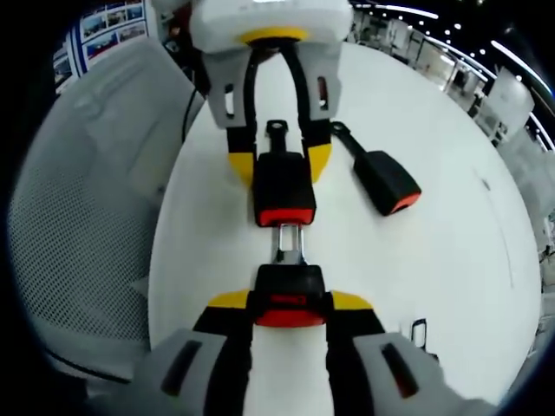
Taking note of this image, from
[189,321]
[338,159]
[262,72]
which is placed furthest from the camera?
[262,72]

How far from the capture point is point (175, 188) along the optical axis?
178 millimetres

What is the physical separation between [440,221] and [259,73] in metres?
0.469

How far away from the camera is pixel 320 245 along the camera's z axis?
15.4 centimetres

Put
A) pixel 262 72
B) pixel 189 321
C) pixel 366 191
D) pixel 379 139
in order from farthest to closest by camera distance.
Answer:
1. pixel 262 72
2. pixel 379 139
3. pixel 366 191
4. pixel 189 321

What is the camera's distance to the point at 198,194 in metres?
0.175

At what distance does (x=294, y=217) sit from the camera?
145 millimetres

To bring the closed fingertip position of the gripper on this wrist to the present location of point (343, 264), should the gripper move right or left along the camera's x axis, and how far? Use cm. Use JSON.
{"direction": "right", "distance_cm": 4.8}

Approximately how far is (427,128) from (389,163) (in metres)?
0.274

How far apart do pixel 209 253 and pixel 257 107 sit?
233mm

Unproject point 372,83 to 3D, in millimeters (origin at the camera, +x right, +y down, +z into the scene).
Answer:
(247, -355, 372)

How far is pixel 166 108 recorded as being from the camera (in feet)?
0.729

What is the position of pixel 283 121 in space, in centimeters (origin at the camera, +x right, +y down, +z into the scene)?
(0.0, -11.9, 22.3)

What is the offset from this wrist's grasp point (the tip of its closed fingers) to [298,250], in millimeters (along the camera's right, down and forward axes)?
(9, -31, 20)

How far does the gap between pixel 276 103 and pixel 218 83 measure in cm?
19.6

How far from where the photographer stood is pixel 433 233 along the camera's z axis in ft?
0.532

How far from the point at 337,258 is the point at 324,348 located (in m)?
0.078

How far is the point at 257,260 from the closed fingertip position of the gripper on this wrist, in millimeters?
39

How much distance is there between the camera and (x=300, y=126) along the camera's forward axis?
13.1 cm

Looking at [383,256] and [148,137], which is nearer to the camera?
[383,256]

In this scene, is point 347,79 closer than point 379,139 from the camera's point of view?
No

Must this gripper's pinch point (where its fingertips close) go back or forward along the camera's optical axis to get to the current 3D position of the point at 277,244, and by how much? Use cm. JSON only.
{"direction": "forward", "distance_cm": 2.2}

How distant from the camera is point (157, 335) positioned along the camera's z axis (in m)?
0.105

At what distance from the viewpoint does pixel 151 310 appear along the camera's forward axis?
11.6 cm

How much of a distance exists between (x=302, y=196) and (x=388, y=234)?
0.319ft

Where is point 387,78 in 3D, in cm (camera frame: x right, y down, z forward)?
(36.6, -46.8, 43.9)

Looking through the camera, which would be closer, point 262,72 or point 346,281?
point 346,281
